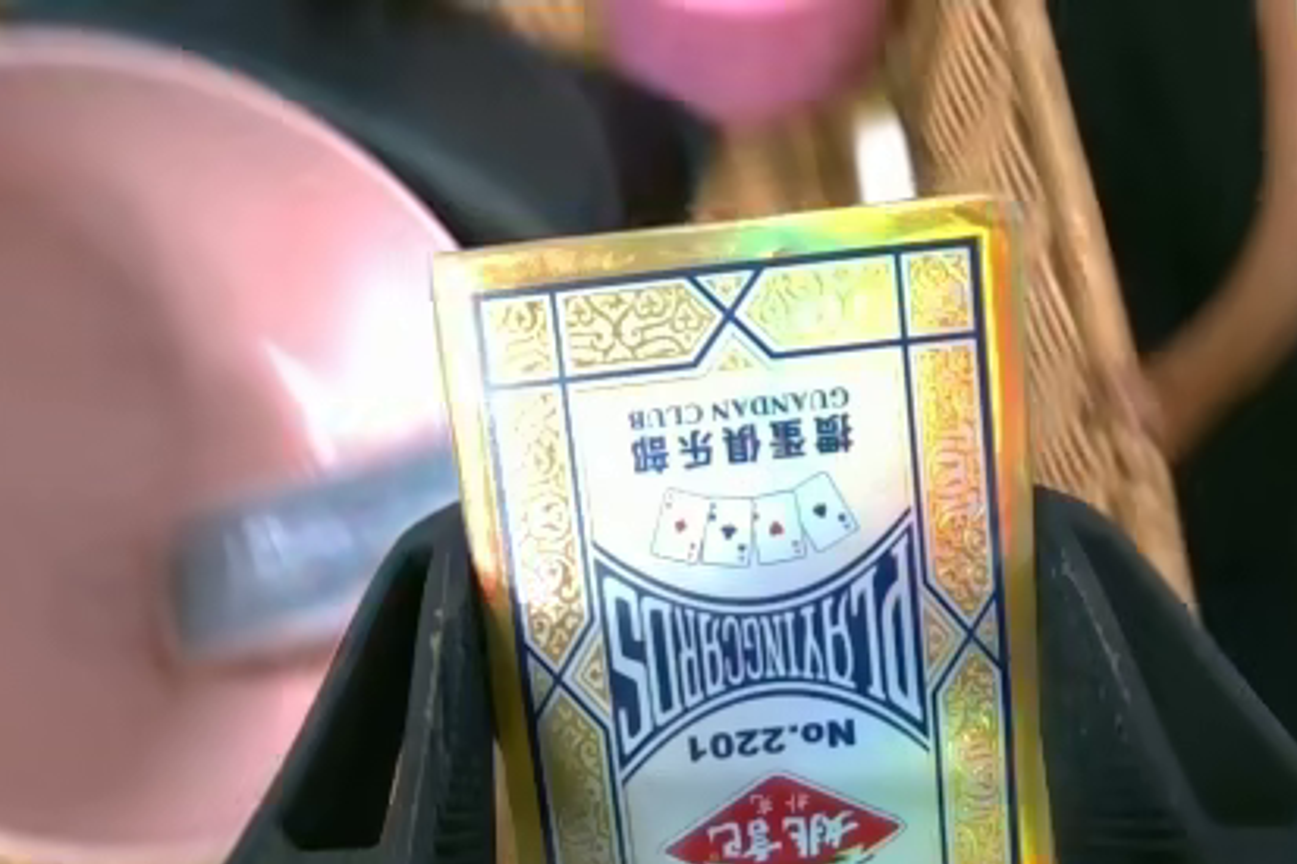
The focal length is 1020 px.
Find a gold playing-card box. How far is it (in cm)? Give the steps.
Position in the image: (736, 406)
Opposite edges: (493, 678), (1033, 618)
Size in the image = sqrt((1033 - 493)^2 + (678 - 618)^2) = 543 px
True size: about 5.6 cm
Distance from the camera = focal length * true size / size in the image = 1020 * 5.6 / 543 = 10.5 cm
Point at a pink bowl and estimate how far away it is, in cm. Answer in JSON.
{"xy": [61, 318], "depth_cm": 21.7}
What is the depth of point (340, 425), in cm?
24.4
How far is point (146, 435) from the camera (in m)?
0.23
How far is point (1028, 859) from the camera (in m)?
0.11
